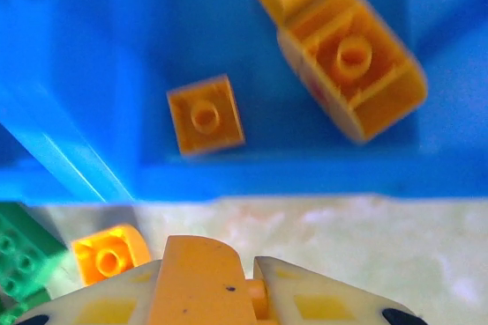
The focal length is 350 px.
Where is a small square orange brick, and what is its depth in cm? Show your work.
Pixel: (204, 113)
Endpoints: (196, 83), (213, 149)
Apparent size = sqrt((213 - 196)^2 + (149 - 83)^2) = 68 px
Physical size ≈ 3.4 cm
Distance = focal length * physical size / apparent size = 350 * 3.4 / 68 = 17.5 cm
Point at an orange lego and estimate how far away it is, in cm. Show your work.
Pixel: (114, 250)
Endpoints: (78, 264), (144, 240)
Apparent size = sqrt((144 - 78)^2 + (264 - 240)^2) = 70 px
Physical size ≈ 3.6 cm
Distance = focal length * physical size / apparent size = 350 * 3.6 / 70 = 18.0 cm
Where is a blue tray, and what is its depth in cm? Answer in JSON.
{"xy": [102, 20], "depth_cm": 11.8}
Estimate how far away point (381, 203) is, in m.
0.174
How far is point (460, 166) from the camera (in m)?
0.118
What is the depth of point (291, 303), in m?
0.067
